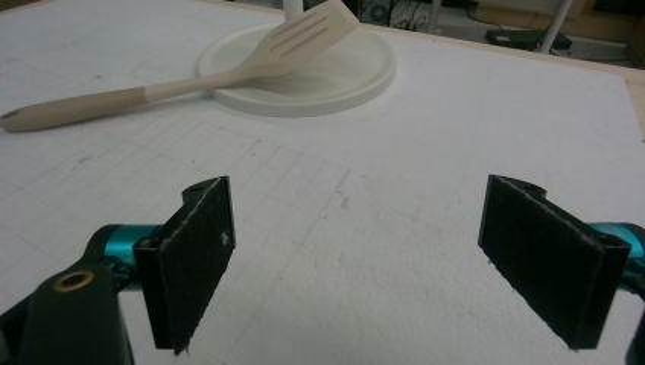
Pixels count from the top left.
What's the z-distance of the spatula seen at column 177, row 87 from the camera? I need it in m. 0.289 meters.
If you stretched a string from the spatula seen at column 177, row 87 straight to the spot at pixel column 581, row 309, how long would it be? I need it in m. 0.306 meters.
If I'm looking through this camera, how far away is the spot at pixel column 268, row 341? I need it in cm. 15.3 centimeters.
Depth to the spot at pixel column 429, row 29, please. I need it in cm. 186.1 centimeters.
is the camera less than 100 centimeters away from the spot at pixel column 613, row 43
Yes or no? No.
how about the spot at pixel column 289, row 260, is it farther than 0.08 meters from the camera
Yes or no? Yes.
